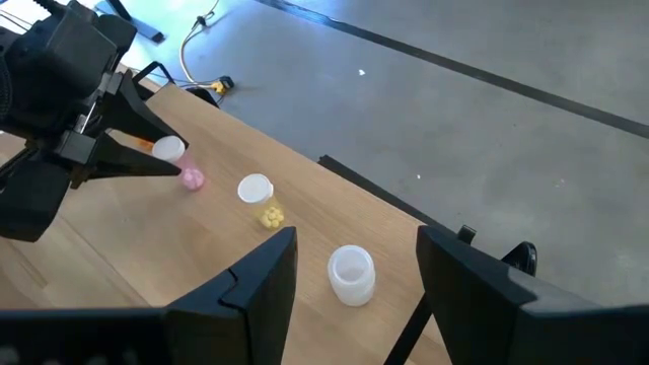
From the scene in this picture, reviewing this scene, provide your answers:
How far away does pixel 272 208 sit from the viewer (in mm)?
301

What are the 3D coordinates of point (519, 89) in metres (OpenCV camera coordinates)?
(0.946, -0.465, 1.636)

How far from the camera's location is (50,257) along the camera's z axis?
0.49m

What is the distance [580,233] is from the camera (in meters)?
1.25

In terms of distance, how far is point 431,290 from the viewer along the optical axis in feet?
0.31

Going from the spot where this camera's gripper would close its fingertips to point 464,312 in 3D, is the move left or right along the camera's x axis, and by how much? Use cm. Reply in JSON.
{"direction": "right", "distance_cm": 2.0}

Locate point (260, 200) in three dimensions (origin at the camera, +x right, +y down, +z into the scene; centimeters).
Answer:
(-5.5, 1.4, 25.5)

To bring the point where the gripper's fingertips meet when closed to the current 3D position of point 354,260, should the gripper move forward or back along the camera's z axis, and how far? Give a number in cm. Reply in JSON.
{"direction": "forward", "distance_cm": 11.5}

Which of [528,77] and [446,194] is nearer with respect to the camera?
[446,194]

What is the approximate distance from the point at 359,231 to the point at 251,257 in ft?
0.73

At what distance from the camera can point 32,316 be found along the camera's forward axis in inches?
1.37

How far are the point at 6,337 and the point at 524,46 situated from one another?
2.21 metres

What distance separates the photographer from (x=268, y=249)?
0.09 meters

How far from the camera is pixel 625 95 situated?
5.101 feet

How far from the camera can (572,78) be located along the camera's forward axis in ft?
5.38

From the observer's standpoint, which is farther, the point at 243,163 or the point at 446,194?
the point at 446,194

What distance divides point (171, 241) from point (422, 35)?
1.97m

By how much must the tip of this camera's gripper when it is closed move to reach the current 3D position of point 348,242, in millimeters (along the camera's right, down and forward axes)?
(5, 36, 186)

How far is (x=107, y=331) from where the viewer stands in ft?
0.12

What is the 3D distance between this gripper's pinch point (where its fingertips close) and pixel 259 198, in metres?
0.16

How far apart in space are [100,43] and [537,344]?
315mm

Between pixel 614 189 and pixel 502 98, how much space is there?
611mm

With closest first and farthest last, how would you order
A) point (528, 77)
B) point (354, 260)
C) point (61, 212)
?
point (354, 260) → point (61, 212) → point (528, 77)

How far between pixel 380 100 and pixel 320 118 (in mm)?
323

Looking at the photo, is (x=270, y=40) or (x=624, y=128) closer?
(x=624, y=128)

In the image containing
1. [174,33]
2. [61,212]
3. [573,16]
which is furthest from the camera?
[174,33]

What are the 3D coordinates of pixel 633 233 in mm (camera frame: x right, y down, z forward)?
(1144, 195, 1232)
